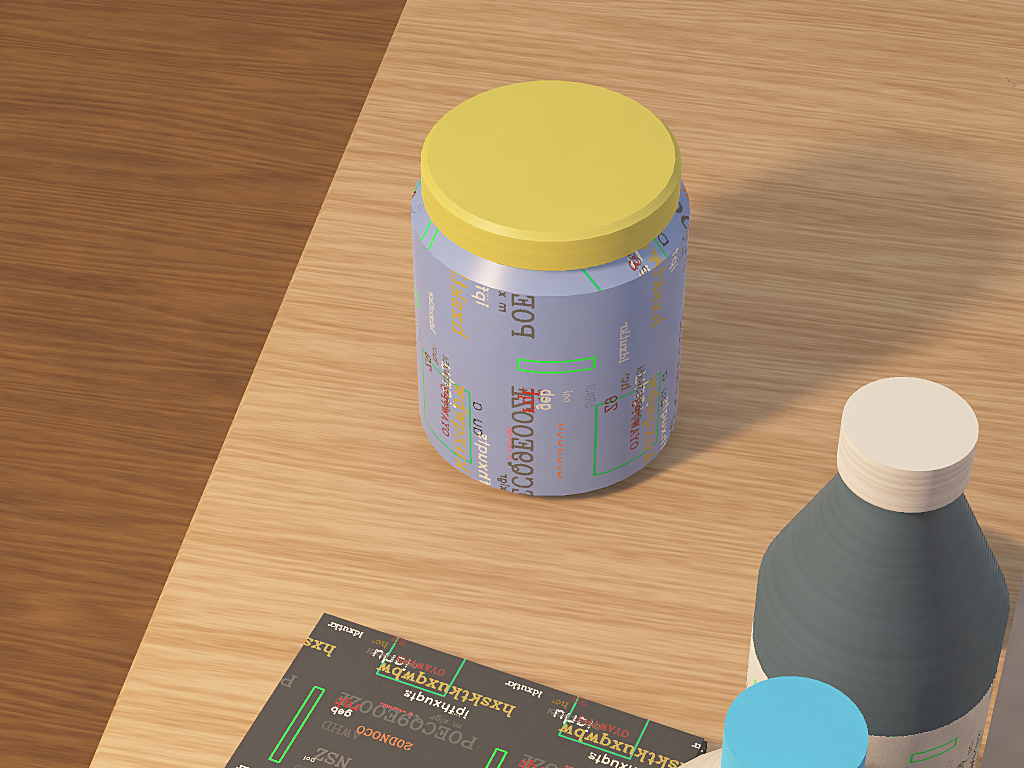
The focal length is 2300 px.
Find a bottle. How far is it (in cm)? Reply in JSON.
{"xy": [891, 581], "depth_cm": 51.8}
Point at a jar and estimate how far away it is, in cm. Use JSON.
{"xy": [549, 286], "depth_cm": 68.0}
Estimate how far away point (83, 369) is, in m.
1.927
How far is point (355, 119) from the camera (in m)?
2.181
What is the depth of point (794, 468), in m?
0.755
